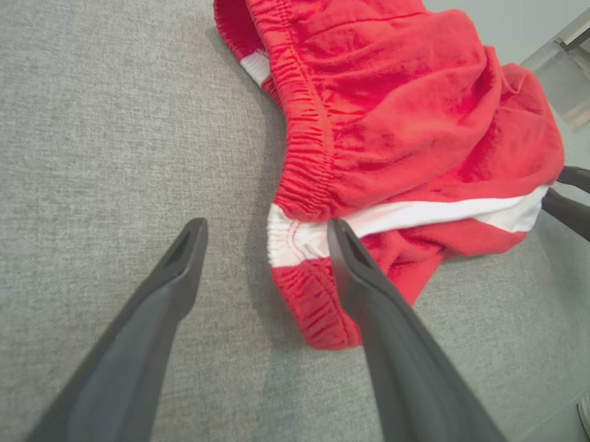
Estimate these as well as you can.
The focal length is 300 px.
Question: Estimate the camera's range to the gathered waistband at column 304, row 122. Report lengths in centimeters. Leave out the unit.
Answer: 12.8

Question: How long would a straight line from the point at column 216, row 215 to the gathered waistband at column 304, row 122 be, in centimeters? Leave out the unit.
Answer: 5.4

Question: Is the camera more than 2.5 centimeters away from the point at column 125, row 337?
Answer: yes

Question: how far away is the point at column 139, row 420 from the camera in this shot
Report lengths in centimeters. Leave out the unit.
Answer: 5.8

